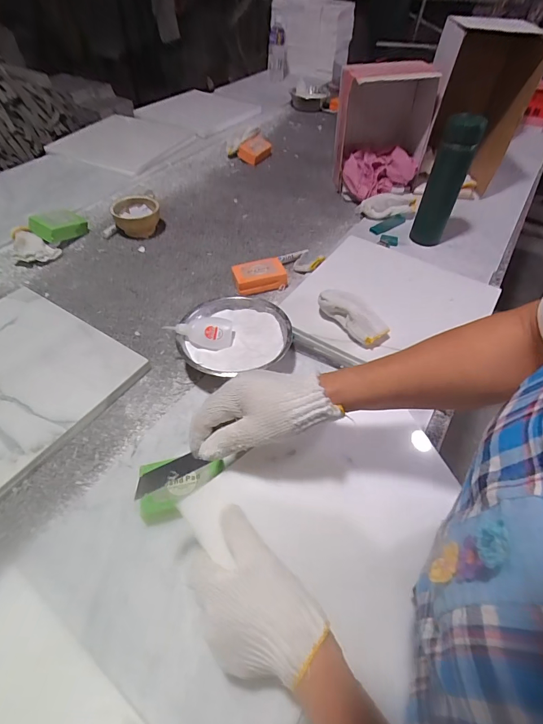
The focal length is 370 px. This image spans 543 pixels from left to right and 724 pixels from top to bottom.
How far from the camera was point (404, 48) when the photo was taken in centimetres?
129.1

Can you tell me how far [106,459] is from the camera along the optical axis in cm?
47.0

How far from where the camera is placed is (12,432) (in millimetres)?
472

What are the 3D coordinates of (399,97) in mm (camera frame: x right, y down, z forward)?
(285, -589, 834)

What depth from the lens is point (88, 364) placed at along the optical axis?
550 mm

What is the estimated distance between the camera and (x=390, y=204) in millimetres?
841

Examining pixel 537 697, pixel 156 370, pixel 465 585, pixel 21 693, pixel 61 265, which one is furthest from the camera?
pixel 61 265

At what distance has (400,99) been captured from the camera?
33.18 inches

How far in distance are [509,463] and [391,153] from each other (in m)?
0.873

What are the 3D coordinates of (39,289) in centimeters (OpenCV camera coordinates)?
(-42.3, -13.1, 68.1)

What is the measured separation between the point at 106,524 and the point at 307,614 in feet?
0.808

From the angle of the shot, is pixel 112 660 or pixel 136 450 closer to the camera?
pixel 112 660

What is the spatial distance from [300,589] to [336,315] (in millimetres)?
388

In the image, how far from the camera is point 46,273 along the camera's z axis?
2.318 feet

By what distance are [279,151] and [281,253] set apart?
0.519 metres

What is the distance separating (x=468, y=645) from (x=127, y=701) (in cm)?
29.8

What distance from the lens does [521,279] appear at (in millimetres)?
1772

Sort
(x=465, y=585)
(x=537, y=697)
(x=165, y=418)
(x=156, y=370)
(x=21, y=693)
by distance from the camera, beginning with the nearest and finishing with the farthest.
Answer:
(x=537, y=697) → (x=465, y=585) → (x=21, y=693) → (x=165, y=418) → (x=156, y=370)

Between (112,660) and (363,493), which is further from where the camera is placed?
(363,493)

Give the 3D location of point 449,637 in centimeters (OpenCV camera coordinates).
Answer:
(9.2, 14.2, 19.3)

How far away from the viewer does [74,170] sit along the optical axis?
923 millimetres

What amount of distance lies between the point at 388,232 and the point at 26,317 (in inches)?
28.18

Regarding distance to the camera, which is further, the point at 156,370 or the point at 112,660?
the point at 156,370
